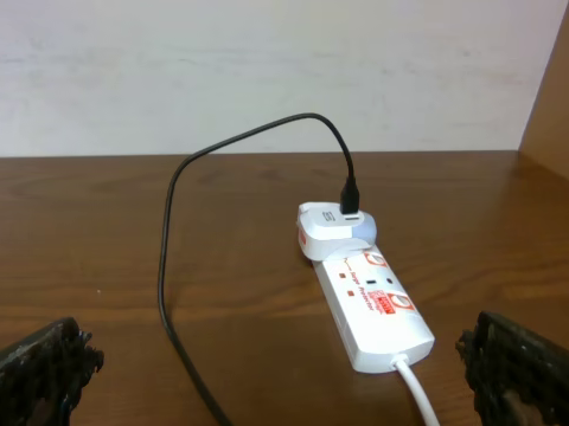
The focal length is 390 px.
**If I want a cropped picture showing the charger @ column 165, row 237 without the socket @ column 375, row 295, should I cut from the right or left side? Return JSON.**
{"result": "right"}

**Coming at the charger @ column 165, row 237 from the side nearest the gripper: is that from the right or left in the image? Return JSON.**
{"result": "right"}

